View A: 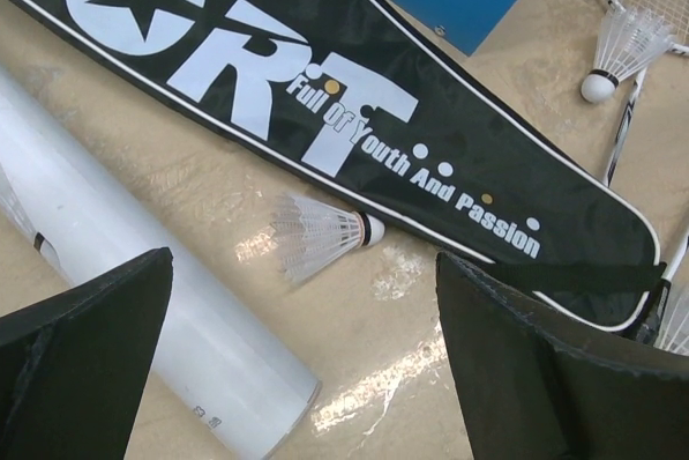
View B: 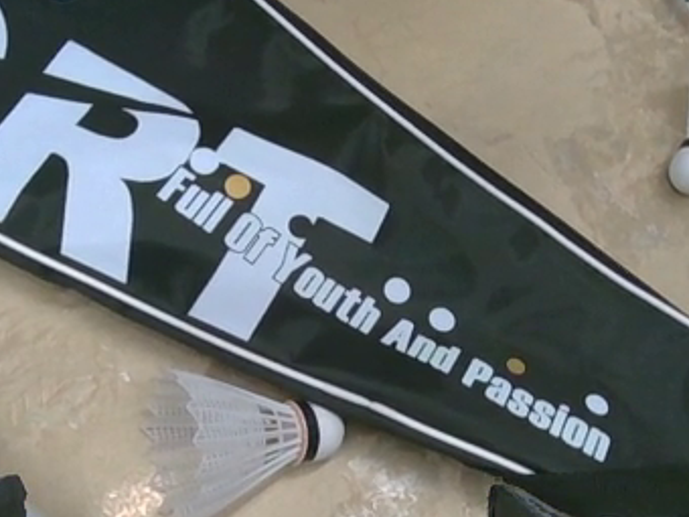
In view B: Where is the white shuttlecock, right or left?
left

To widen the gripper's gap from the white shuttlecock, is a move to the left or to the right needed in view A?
left

